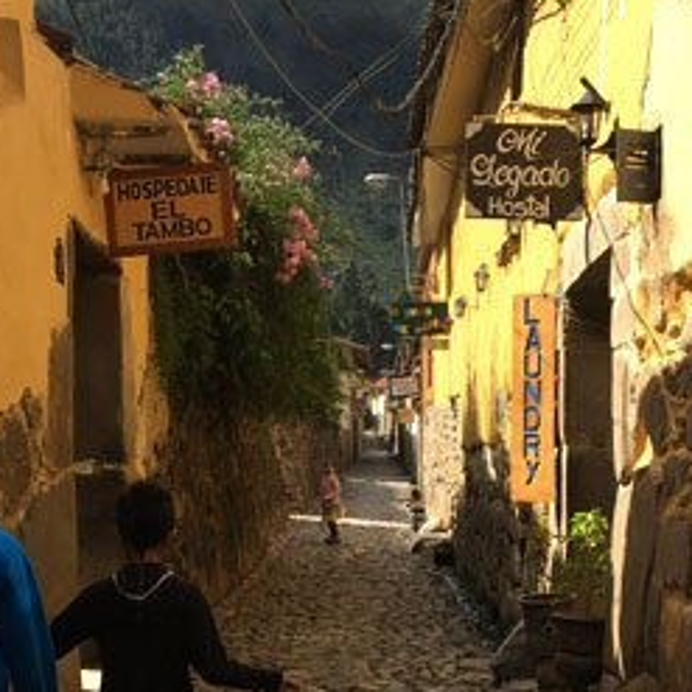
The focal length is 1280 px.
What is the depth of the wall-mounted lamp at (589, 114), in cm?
650.8
